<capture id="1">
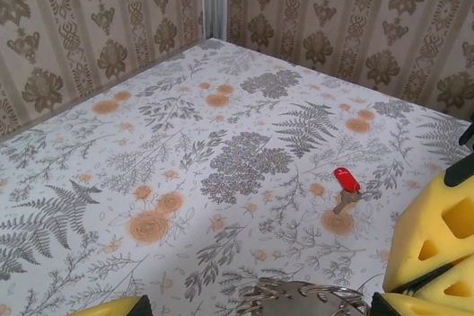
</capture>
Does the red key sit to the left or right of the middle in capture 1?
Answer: Right
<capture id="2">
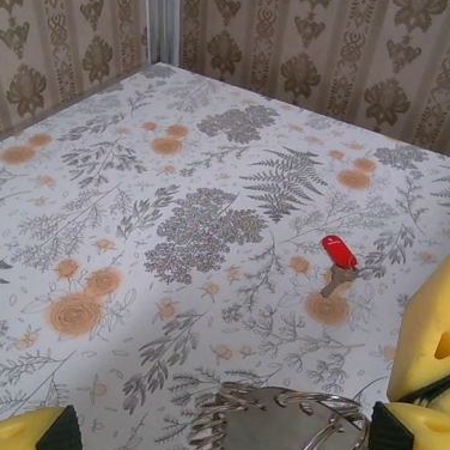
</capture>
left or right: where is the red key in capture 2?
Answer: Right
